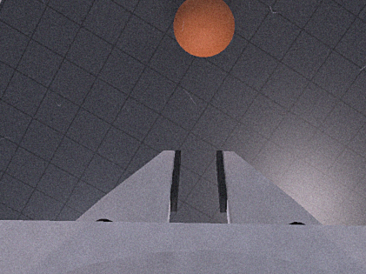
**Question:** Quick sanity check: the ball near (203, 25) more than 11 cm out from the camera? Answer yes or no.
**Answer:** Yes

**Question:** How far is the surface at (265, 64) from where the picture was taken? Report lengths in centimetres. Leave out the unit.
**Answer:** 31.4

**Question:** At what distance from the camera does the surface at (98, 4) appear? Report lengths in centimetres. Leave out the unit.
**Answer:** 30.5

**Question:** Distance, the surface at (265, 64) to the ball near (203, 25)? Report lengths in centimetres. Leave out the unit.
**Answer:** 6.7

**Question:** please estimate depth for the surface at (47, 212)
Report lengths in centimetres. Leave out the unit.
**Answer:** 36.3

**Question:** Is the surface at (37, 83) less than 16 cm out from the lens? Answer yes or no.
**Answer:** No

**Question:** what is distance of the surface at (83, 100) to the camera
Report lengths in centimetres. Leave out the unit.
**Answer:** 32.9

